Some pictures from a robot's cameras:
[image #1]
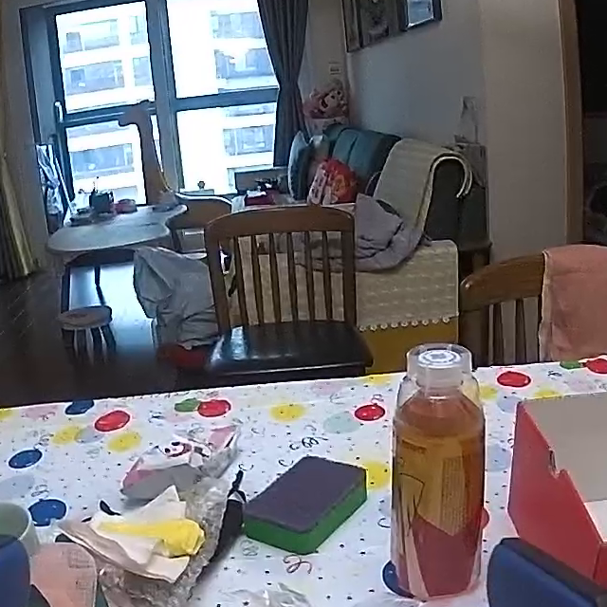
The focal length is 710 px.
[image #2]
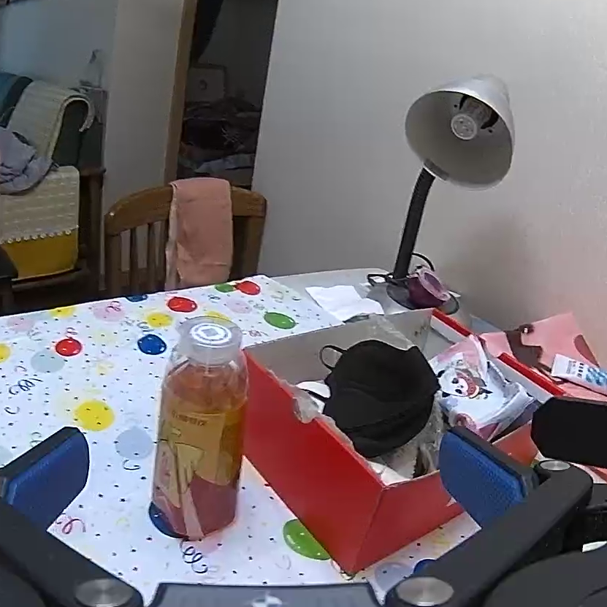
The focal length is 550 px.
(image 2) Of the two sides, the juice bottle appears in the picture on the left.
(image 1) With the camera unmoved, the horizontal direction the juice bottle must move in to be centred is left.
